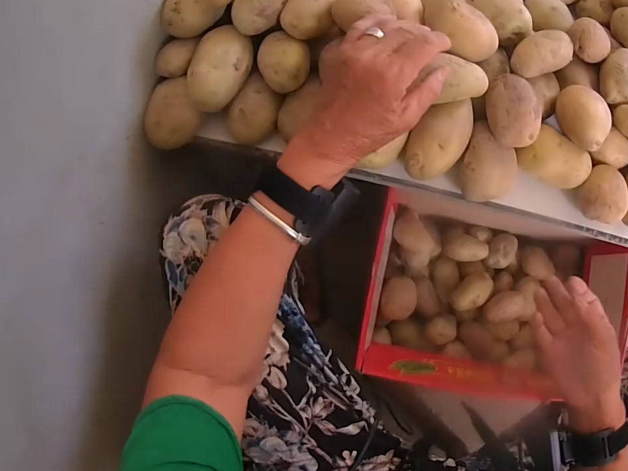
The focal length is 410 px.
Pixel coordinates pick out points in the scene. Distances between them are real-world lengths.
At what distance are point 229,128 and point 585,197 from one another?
1.161ft

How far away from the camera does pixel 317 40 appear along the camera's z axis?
34.6 cm

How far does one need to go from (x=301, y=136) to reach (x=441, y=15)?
0.159m

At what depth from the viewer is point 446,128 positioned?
0.332m

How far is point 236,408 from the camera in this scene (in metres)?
0.290

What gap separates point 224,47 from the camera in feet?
1.116

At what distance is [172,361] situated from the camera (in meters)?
0.273

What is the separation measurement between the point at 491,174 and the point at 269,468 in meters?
0.339

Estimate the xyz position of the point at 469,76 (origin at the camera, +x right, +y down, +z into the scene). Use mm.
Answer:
(122, -134, 300)

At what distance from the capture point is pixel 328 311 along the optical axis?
738mm

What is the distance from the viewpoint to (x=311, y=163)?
0.942 ft

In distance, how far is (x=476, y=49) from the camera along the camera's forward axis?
0.309 metres

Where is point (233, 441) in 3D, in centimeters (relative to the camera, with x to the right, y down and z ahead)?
(-6.5, 14.0, 25.6)

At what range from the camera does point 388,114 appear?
0.882ft

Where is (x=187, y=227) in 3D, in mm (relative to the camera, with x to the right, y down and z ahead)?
(-106, -7, 325)
